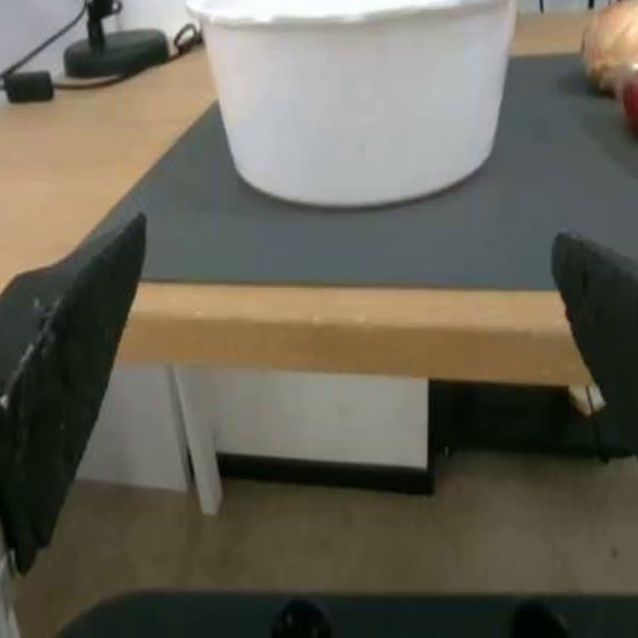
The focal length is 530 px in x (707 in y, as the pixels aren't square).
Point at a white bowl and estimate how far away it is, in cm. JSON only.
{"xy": [359, 74], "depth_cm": 28.3}
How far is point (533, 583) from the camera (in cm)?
99.4
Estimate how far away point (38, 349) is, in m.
0.084
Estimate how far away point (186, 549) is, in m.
1.113
